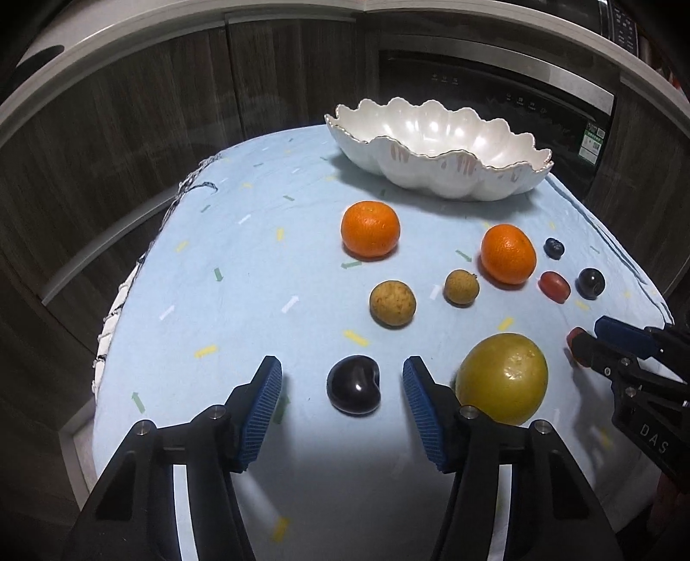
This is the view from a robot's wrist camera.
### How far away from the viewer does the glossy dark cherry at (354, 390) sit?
Approximately 4.5 inches.

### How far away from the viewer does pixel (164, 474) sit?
Approximately 2.0 inches.

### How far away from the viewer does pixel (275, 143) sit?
Approximately 15.3 inches.

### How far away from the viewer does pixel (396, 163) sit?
Approximately 8.2 inches.

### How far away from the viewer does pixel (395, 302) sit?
Approximately 5.7 inches.

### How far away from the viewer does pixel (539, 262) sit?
Approximately 7.4 inches.

